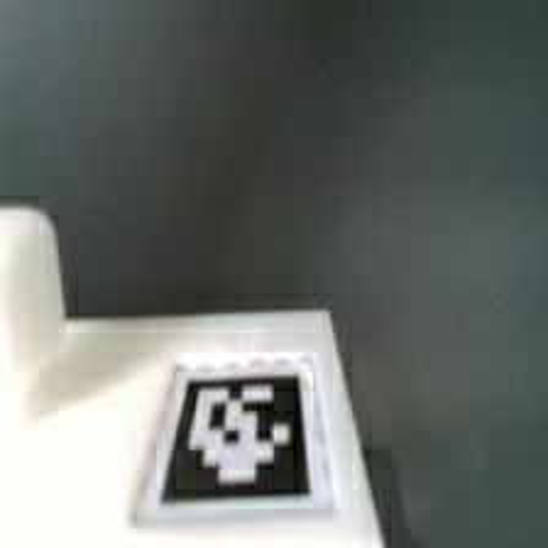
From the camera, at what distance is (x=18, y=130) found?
0.381ft

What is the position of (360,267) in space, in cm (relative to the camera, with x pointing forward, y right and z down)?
(13.2, 2.8, 0.0)

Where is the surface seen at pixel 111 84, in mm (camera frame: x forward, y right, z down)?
(116, -50, -31)

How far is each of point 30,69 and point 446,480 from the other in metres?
0.163

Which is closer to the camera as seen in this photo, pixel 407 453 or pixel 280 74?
pixel 280 74

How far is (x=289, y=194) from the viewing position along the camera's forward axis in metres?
0.126

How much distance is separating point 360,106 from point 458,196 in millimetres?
38

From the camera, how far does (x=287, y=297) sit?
0.434ft

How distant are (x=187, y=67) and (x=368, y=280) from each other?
0.071 metres

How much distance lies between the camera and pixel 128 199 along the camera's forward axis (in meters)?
0.122

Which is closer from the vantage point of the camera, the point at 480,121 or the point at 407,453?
the point at 480,121

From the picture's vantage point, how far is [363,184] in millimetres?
127

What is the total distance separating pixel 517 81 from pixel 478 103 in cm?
1.3

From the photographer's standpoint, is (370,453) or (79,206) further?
(370,453)

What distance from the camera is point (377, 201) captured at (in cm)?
12.8

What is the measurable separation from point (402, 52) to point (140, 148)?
0.082 meters

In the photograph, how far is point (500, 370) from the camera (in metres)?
0.143

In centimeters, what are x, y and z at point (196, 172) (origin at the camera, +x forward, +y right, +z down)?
(12.2, -2.6, -1.7)

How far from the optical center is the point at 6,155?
0.117 meters

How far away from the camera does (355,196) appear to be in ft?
0.417

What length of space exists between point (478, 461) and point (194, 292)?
0.113 m
